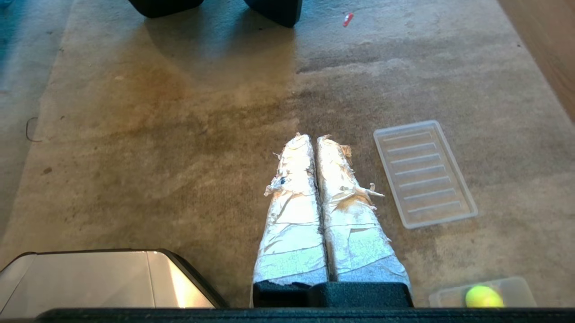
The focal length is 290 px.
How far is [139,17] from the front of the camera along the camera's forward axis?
3.465 ft

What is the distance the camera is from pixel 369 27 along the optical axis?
97.4 cm

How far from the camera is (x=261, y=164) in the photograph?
31.14 inches

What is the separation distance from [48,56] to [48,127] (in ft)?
0.993

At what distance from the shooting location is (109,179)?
0.800 metres

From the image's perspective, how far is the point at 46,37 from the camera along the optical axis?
3.407 feet

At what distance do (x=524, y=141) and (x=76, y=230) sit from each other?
47.70 inches

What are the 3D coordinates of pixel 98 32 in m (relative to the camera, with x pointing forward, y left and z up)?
(1.033, 0.677, 0.473)

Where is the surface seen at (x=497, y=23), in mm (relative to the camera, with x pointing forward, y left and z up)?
(958, -700, 473)

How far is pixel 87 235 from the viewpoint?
741 mm

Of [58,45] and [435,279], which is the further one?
[58,45]

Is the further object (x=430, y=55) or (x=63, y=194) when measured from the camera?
(x=430, y=55)

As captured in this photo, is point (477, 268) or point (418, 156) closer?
point (477, 268)

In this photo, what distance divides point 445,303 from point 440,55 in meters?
0.719

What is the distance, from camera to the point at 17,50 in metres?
1.020

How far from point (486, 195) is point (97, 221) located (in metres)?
0.998

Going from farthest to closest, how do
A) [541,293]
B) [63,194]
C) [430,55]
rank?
[430,55] > [63,194] > [541,293]

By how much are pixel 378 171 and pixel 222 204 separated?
0.416m

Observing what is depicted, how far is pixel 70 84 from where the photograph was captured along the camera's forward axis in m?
0.945

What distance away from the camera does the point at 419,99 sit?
2.780ft

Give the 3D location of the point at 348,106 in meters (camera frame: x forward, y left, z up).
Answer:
(0.850, -0.176, 0.168)

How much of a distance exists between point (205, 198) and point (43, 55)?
82.1 centimetres

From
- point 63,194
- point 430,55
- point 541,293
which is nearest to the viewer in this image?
point 541,293
